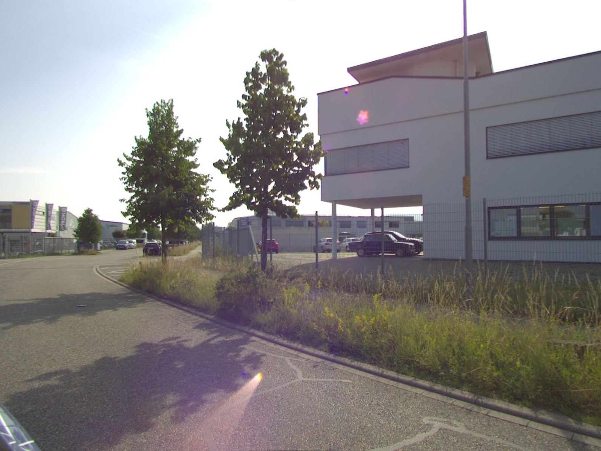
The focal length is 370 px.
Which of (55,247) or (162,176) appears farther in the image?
(55,247)

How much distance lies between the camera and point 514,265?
16102 millimetres

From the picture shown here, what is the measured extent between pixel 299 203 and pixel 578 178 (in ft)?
49.7

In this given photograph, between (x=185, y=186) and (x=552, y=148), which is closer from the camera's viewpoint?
(x=185, y=186)

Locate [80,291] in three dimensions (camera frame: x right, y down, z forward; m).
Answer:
(-6.51, 1.89, 10.97)

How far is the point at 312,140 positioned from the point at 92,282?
10668mm

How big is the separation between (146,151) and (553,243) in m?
17.3

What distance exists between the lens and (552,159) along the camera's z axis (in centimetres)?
1719

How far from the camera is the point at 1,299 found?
30.1 feet

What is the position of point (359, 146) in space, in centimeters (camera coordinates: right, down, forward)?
(341, -449, 2190)

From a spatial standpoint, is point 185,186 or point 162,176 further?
point 185,186

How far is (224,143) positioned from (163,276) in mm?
4333

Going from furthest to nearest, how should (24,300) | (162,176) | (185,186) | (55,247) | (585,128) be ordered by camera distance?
1. (55,247)
2. (585,128)
3. (185,186)
4. (162,176)
5. (24,300)

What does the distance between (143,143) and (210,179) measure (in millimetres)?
2620

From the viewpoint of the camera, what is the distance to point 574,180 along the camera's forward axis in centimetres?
1675

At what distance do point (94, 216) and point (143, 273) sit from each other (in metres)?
43.7

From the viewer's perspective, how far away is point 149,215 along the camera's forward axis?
37.4ft

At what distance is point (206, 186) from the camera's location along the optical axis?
11717 mm

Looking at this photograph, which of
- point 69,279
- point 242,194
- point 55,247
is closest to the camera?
point 242,194

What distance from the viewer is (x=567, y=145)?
55.9 feet

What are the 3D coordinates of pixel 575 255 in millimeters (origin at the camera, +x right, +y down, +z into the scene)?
(12033, 1279, 16696)

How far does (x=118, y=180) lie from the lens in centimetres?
1174

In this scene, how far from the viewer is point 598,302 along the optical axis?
7.02 metres
